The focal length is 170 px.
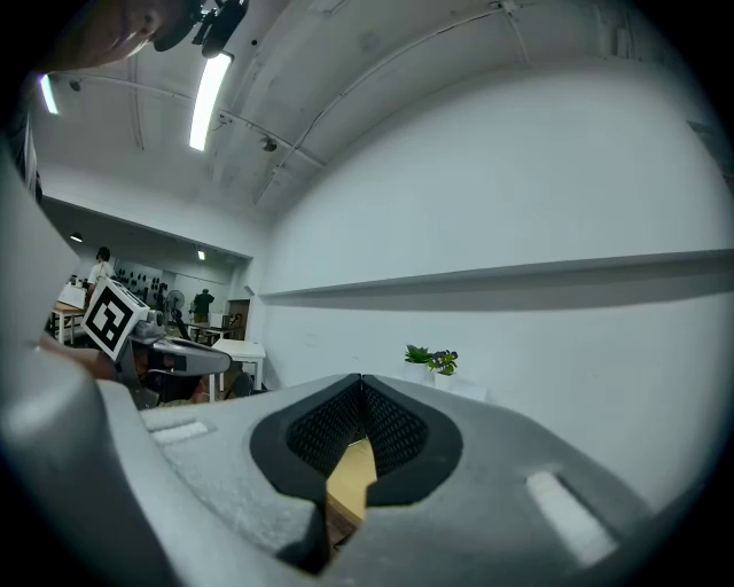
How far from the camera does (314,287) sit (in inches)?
56.34

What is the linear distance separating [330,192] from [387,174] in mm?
747

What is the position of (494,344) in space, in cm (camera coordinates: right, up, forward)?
(59.0, -24.4, 65.4)

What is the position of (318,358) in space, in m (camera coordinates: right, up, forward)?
(-0.418, -0.614, 1.481)

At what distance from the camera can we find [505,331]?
0.634 m

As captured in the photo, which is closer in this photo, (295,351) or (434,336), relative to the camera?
(434,336)

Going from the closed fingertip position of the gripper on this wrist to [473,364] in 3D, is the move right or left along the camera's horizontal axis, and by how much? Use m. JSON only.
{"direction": "right", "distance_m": 0.518}

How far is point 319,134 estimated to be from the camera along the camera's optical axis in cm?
152.0

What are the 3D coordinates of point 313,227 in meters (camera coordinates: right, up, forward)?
(-0.525, 0.655, 1.694)

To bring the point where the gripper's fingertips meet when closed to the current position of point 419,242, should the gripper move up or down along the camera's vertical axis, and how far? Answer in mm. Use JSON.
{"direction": "up", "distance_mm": 300}

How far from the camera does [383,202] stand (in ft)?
3.537

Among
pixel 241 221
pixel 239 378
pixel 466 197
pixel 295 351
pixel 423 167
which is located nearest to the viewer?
pixel 466 197

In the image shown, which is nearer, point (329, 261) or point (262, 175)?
point (329, 261)

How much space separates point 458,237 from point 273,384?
2.651 m

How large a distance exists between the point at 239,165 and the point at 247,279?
1.919 meters

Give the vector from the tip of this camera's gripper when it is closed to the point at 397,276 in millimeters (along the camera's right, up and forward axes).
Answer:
(181, 126, 792)

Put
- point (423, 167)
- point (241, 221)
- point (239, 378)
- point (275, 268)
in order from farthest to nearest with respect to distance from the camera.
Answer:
point (241, 221)
point (275, 268)
point (239, 378)
point (423, 167)

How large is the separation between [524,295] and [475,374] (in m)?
0.424

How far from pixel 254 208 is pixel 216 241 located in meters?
0.987

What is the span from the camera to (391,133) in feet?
3.913

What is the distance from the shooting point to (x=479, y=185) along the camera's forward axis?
26.14 inches

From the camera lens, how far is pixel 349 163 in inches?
60.51

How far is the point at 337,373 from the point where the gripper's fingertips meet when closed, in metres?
1.333

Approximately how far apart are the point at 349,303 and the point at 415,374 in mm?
779

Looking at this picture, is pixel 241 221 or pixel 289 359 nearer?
pixel 289 359

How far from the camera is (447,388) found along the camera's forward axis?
0.594 metres

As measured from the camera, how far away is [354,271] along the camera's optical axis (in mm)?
1129
